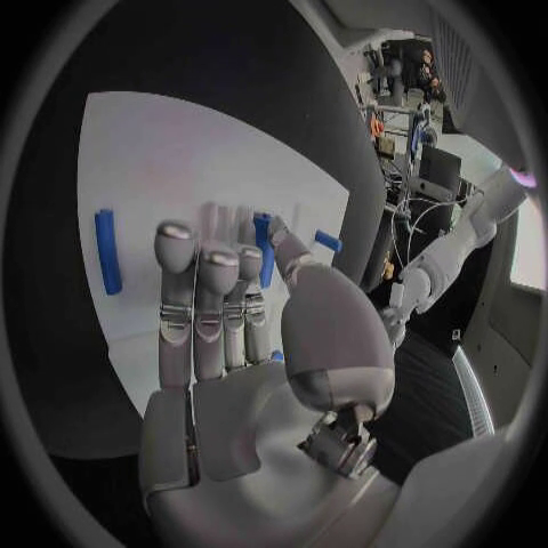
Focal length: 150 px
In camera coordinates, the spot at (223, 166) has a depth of 12.0 cm.
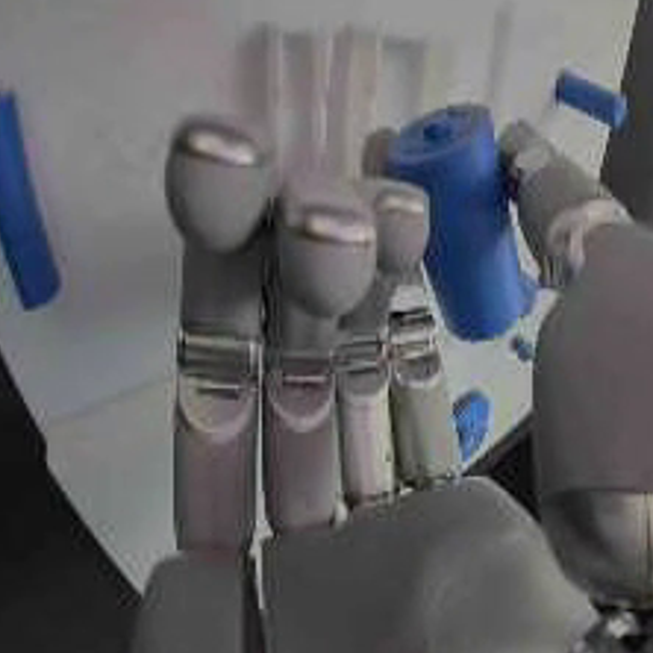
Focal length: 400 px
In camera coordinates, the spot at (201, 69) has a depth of 11.9 cm.
